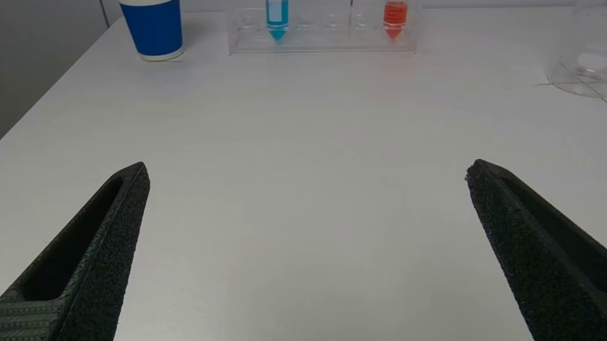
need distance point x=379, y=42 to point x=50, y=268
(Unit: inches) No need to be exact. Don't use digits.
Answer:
Twenty inches
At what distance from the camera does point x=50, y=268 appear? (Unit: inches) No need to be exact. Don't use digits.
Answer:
Three inches
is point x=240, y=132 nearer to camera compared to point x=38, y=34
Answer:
Yes
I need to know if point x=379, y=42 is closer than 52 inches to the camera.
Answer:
Yes
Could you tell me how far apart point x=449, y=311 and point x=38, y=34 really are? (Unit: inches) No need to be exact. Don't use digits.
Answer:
Thirty-two inches
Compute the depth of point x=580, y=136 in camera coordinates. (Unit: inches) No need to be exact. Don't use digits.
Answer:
Fifteen inches
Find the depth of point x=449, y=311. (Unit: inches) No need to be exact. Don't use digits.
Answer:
Ten inches
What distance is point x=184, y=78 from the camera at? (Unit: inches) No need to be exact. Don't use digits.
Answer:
Nineteen inches
